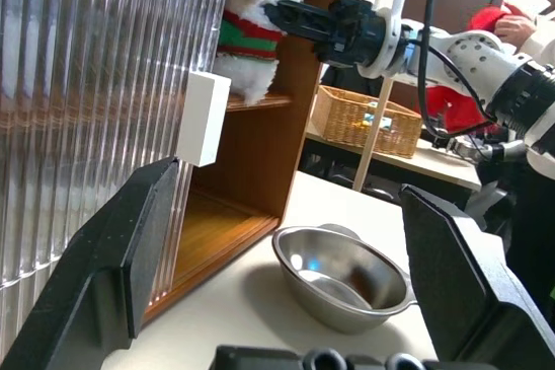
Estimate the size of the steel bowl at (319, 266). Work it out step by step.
True size ~ 13.4 cm
Edge pixels: (274, 236), (392, 315)
Size in the image = sqrt((392 - 274)**2 + (315 - 236)**2) = 142 px
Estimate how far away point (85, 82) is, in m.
0.191
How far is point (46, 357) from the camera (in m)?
0.058
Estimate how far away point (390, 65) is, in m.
0.385
